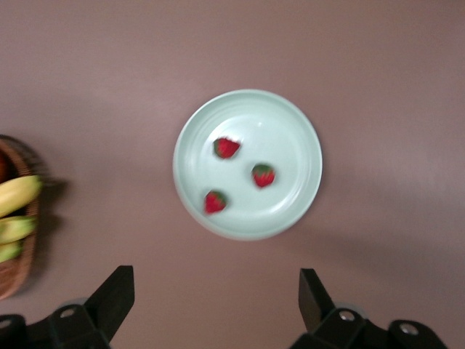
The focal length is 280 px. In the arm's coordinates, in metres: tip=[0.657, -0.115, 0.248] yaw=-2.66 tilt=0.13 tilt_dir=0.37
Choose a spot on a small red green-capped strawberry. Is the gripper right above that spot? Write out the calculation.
Small red green-capped strawberry: pixel (264, 174)
Spot straight below the gripper: (249, 208)
Gap right in the picture ≈ 0.023 m
Gap up in the picture ≈ 0.050 m
Picture right, in the arm's axes = (cos(yaw), sin(yaw)) = (cos(-2.66), sin(-2.66)) = (-0.886, -0.463)
Picture up, in the arm's axes = (-sin(yaw), cos(yaw)) = (0.463, -0.886)
Move = gap right * picture right + gap up * picture up = 0.023 * (-0.886, -0.463) + 0.050 * (0.463, -0.886) = (0.003, -0.055) m
Target = tip + move = (0.657, -0.115) + (0.003, -0.055) = (0.660, -0.170) m
Length of the move = sqrt(0.003^2 + (-0.055)^2) = 0.055 m
Lined up (within 0.02 m)? 0.055 >= 0.02, so no
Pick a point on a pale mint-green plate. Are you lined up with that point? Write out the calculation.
Pale mint-green plate: pixel (277, 136)
Spot straight below the gripper: (249, 208)
Gap right in the picture ≈ 0.041 m
Gap up in the picture ≈ 0.102 m
Picture right, in the arm's axes = (cos(yaw), sin(yaw)) = (cos(-2.66), sin(-2.66)) = (-0.886, -0.463)
Picture up, in the arm's axes = (-sin(yaw), cos(yaw)) = (0.463, -0.886)
Move = gap right * picture right + gap up * picture up = 0.041 * (-0.886, -0.463) + 0.102 * (0.463, -0.886) = (0.011, -0.109) m
Target = tip + move = (0.657, -0.115) + (0.011, -0.109) = (0.668, -0.224) m
Length of the move = sqrt(0.011^2 + (-0.109)^2) = 0.110 m
Lined up (within 0.02 m)? 0.110 >= 0.02, so no
